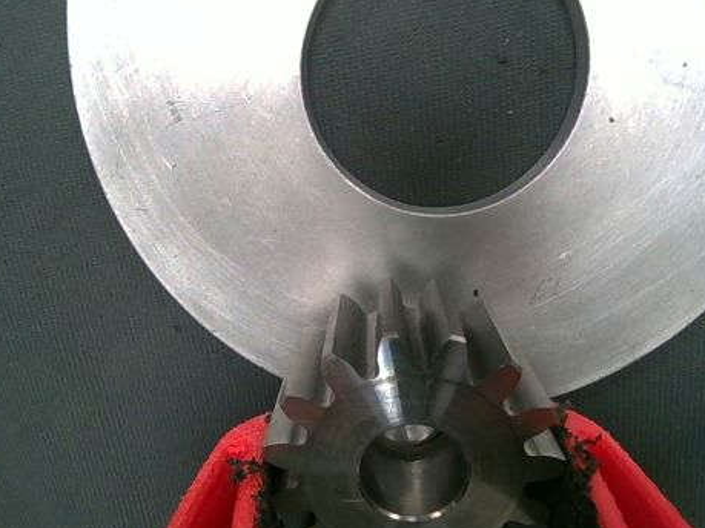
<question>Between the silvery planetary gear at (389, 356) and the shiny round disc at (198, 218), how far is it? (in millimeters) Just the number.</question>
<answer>55</answer>
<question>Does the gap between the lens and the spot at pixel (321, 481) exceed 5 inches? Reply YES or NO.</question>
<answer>NO</answer>
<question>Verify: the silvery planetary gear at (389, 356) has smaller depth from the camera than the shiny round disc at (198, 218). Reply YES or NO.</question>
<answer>YES</answer>
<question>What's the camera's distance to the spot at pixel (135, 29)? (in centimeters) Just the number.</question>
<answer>10.7</answer>
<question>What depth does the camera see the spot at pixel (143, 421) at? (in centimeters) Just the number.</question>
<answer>13.6</answer>
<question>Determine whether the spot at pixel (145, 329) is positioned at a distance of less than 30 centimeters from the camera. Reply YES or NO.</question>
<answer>YES</answer>
